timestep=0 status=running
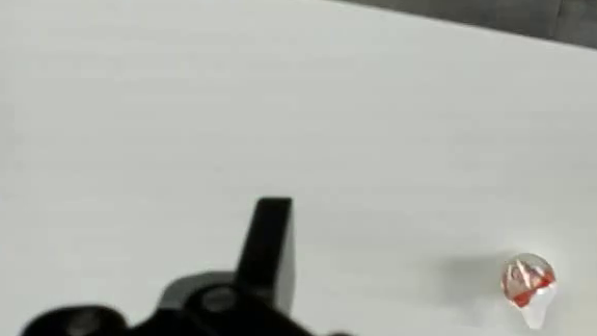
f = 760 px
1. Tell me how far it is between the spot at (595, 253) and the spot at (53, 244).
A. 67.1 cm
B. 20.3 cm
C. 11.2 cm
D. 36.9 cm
D.
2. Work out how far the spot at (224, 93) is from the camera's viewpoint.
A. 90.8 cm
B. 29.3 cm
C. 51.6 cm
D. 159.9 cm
C.
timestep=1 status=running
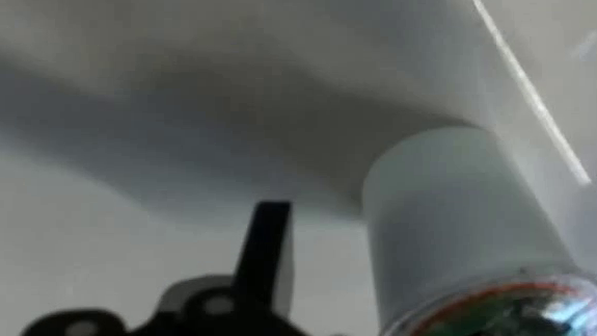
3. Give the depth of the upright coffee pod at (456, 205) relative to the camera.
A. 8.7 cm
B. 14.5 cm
B.
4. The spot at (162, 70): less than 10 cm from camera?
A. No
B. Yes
A.
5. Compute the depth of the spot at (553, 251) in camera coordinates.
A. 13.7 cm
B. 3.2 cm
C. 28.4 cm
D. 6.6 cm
A.
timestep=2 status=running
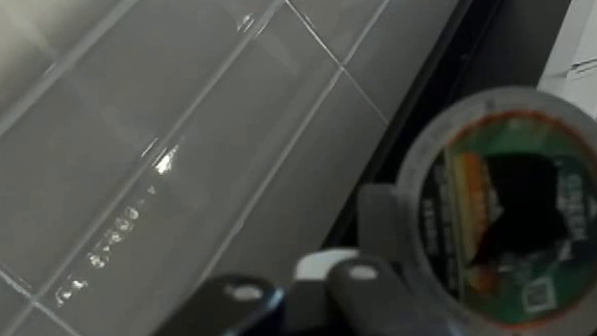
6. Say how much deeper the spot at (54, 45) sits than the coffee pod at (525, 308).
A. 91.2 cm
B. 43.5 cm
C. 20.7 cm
B.
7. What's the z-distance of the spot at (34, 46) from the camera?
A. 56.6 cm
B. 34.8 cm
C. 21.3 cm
A.
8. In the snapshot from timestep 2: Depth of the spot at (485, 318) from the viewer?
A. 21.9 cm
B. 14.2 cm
B.
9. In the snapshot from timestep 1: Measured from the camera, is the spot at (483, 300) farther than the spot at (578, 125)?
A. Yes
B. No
B.
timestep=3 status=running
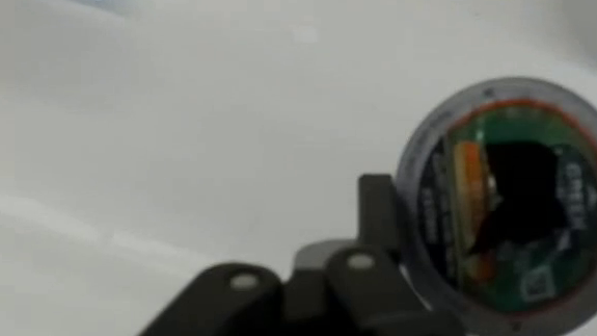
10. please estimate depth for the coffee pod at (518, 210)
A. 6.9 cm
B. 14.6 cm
B.
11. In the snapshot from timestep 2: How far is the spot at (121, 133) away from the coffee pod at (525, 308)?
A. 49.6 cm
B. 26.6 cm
A.
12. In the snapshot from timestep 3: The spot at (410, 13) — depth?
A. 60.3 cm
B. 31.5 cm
B.
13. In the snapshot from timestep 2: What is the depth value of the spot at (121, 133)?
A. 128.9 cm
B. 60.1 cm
B.
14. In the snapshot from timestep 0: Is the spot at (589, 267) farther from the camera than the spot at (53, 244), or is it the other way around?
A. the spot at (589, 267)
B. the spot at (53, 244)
B.
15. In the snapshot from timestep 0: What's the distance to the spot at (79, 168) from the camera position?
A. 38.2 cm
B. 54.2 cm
B.
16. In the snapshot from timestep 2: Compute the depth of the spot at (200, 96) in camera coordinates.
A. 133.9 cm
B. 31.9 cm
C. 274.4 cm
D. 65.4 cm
D.
